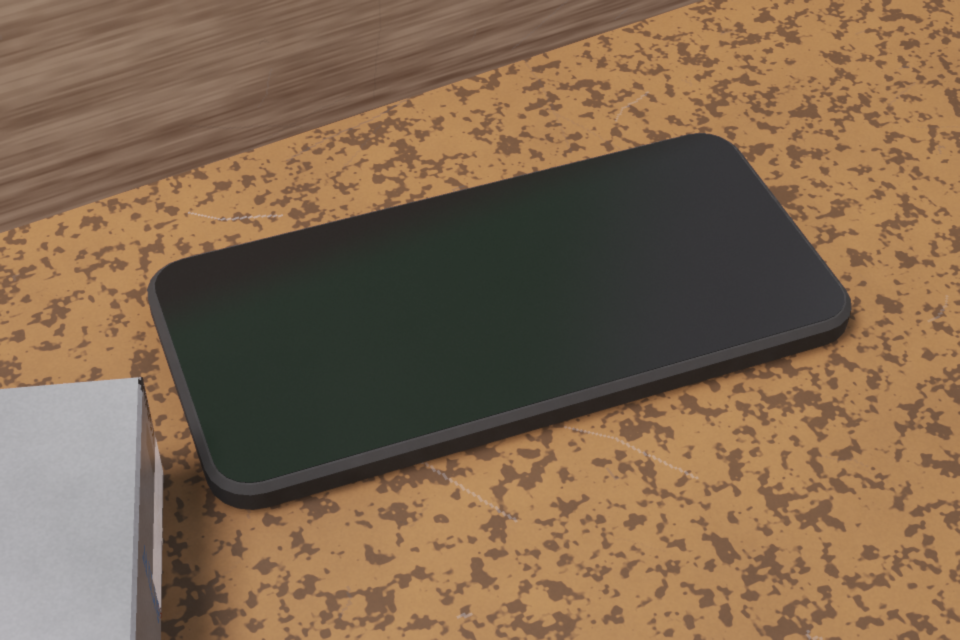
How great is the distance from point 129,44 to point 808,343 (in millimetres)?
260

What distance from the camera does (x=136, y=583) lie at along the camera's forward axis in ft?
0.92

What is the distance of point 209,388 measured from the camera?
343 mm

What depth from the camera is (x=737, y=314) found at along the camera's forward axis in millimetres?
361

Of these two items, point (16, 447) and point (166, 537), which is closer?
point (16, 447)

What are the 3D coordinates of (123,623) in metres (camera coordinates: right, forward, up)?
(-0.062, 0.273, -0.053)

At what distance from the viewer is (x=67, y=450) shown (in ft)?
0.98

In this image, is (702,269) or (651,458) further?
(702,269)

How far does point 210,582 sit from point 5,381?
0.07 metres

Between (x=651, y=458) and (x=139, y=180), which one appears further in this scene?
(x=139, y=180)

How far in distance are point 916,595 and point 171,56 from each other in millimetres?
315

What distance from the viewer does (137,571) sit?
282 millimetres

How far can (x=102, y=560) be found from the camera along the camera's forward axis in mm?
282

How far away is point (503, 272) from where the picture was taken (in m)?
0.37

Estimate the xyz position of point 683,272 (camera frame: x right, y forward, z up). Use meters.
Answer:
(0.048, 0.370, 0.011)

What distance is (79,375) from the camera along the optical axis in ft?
1.17

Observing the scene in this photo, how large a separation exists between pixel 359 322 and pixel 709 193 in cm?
9.6

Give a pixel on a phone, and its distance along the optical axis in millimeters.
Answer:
(483, 315), 359 millimeters
